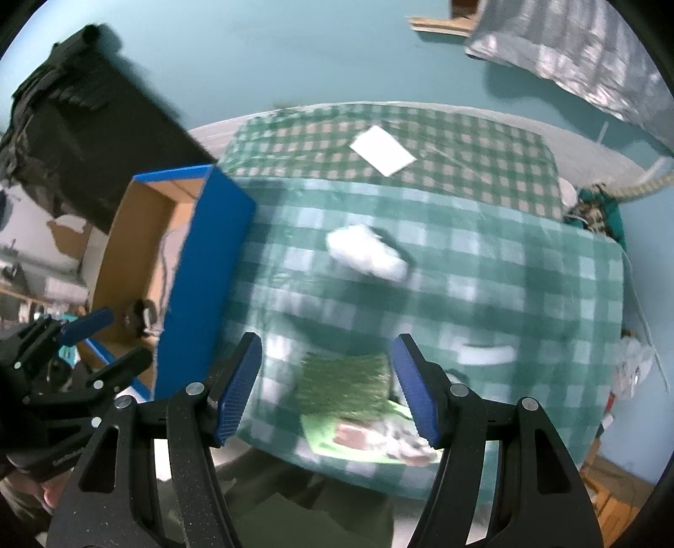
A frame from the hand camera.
does the light green packet at pixel <319, 439> exceed 0.5 meters in distance from the camera
Yes or no?
Answer:
no
Calculate the distance from the light green packet at pixel <319, 439> to the spot at <174, 243>. Reply in plain English.
Answer:
About 0.377 meters apart.
Which one is more distant from the lens: the spot at <464, 194> or the spot at <186, 125>? Reply in plain English.
Answer:
The spot at <186, 125> is further away.
How far from the camera would you say the spot at <174, 243> is? Reply in plain English.
Answer:
Estimated at 0.389 meters.
Depth estimate for the spot at <150, 198>, please. Reply in plain English.
Answer:
0.400 meters.
From where the camera sits, does the spot at <189, 400> lie nearer than the spot at <302, 412>? Yes or no?
Answer:
yes
What depth does the camera see the spot at <529, 321> at? Reply in plain English.
Answer:
Somewhere near 0.246 meters.
